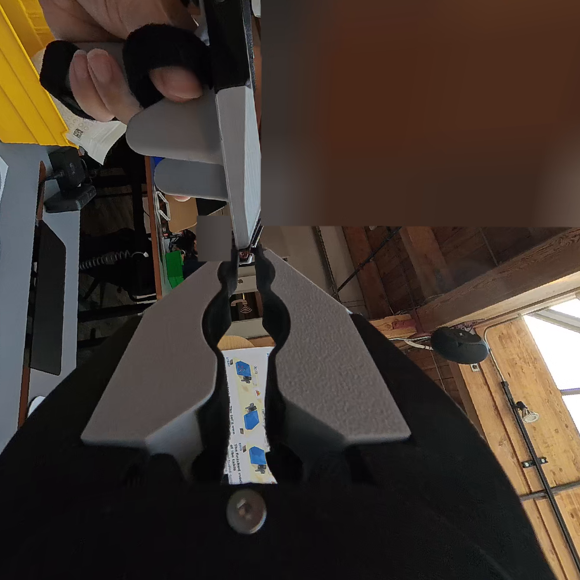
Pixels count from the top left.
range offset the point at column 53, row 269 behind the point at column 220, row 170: 0.369 m.
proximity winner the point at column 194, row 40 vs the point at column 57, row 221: The point at column 194, row 40.
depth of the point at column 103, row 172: 2.400 m.
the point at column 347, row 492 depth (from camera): 0.055 m.
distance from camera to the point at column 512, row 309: 2.824 m.
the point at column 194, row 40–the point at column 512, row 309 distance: 3.212 m.
